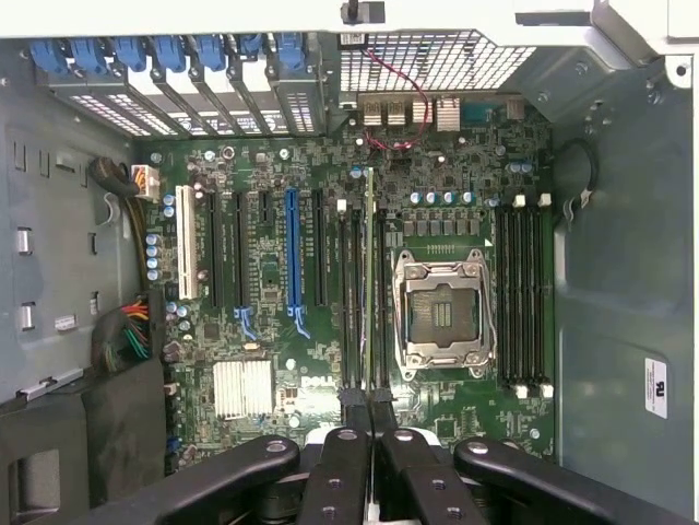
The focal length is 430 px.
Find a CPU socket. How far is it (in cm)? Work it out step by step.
Position in the image: (445, 330)
Opposite edges: (442, 262), (445, 367)
Apparent span = √((445 − 442)² + (367 − 262)²) = 105 px
Actual span ≈ 8.3 cm
Depth = focal length × actual span ÷ apparent span = 430 × 8.3 ÷ 105 = 34.0 cm
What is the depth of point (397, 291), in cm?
34.0
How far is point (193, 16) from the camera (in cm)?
18.5
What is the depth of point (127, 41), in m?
0.212
